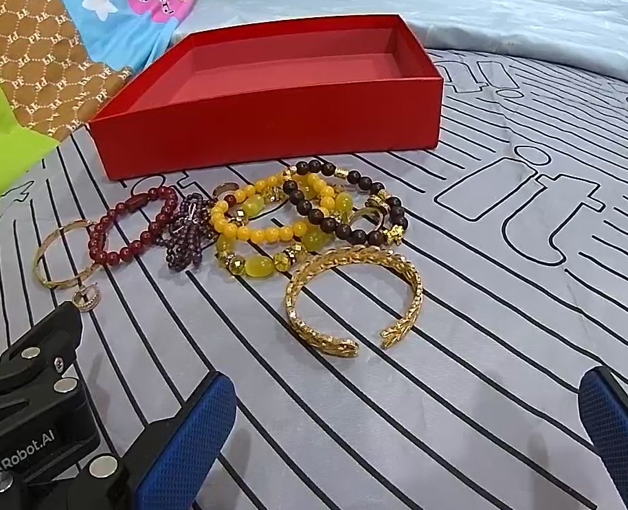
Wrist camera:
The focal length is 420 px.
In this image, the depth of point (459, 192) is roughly 0.232 metres.
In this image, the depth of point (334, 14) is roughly 0.485 metres.
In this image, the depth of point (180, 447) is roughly 0.087 metres.
